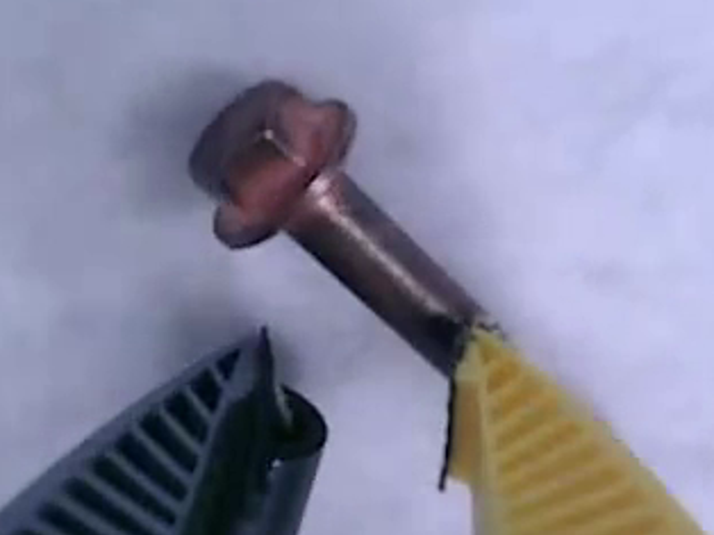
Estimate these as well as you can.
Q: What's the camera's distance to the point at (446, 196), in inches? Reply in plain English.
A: The distance from the camera to the point at (446, 196) is 4.7 inches.
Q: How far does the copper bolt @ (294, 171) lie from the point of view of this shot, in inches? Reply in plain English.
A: Relative to the camera, the copper bolt @ (294, 171) sits at a depth of 4.4 inches.
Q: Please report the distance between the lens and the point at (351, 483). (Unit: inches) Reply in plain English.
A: The point at (351, 483) is at a depth of 5.3 inches.
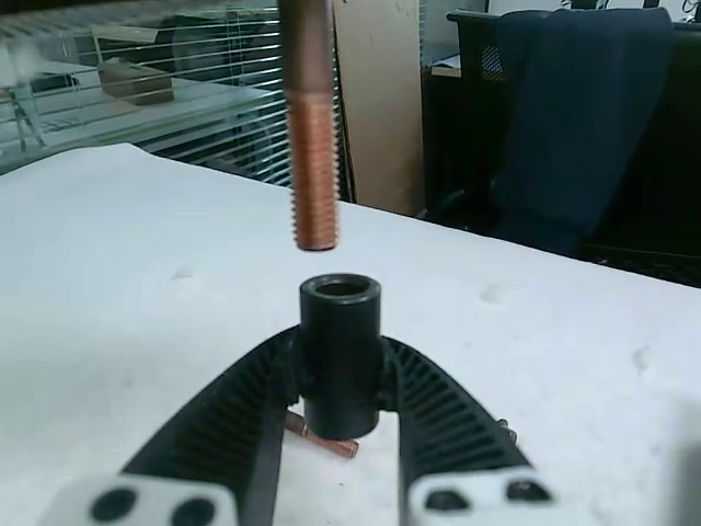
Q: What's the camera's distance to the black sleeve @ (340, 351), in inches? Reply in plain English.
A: The distance from the camera to the black sleeve @ (340, 351) is 4.7 inches.
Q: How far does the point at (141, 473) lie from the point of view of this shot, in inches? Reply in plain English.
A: Relative to the camera, the point at (141, 473) sits at a depth of 3.1 inches.
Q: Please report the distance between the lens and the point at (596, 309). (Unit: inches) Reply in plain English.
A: The point at (596, 309) is at a depth of 14.1 inches.
